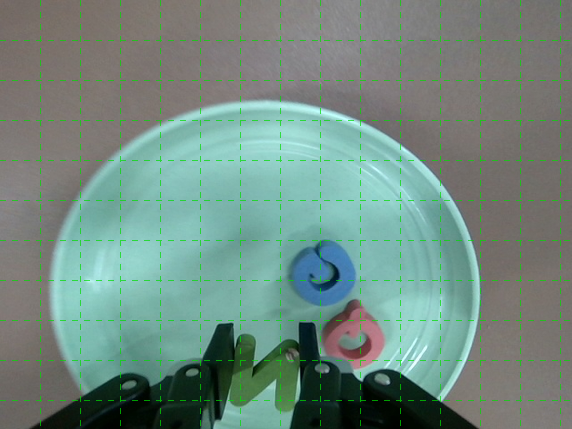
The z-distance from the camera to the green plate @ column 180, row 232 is 17.1 cm.
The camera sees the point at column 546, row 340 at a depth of 19.2 cm.
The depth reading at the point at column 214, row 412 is 12.3 cm.
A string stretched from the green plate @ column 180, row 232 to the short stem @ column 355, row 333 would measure 10.4 cm.
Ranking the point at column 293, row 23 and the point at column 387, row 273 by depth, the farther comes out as the point at column 387, row 273.
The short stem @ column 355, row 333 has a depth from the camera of 18.0 cm.
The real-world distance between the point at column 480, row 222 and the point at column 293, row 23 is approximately 13.1 cm.
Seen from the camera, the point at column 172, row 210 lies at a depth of 16.8 cm.
